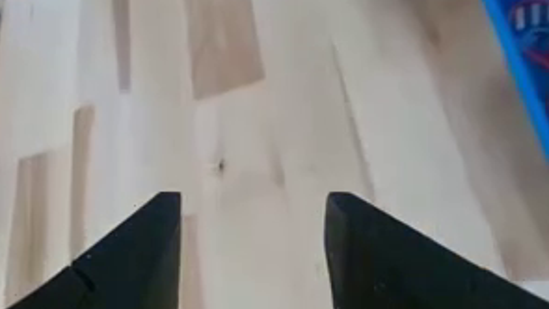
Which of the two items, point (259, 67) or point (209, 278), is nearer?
point (209, 278)

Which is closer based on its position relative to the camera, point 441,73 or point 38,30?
point 441,73

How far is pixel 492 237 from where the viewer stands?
11.09 inches

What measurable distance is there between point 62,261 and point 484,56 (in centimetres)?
25.8

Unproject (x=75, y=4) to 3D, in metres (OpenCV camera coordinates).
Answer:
(-0.156, -0.117, 0.450)

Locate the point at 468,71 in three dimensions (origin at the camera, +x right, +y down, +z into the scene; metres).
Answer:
(0.098, -0.043, 0.323)

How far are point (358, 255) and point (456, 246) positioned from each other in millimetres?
207

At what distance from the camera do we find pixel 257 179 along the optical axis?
330mm

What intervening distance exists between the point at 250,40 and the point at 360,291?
304 millimetres

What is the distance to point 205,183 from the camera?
339mm

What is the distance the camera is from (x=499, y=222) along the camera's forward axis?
28.4 cm

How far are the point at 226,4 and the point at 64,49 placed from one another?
0.423 feet

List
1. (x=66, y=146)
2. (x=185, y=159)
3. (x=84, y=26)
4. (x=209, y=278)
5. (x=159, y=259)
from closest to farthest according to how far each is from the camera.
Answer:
1. (x=159, y=259)
2. (x=209, y=278)
3. (x=185, y=159)
4. (x=66, y=146)
5. (x=84, y=26)

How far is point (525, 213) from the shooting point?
0.927 feet

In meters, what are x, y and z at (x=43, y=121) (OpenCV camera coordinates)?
(-0.160, -0.022, 0.402)

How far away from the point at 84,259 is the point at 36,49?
409mm

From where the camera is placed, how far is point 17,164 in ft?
1.28

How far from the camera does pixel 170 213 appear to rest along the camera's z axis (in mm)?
93

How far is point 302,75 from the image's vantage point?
1.159ft

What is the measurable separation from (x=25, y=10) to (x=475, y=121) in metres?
0.36

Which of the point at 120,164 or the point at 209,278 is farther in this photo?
the point at 120,164

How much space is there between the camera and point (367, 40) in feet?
1.15

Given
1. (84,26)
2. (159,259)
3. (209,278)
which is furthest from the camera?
(84,26)
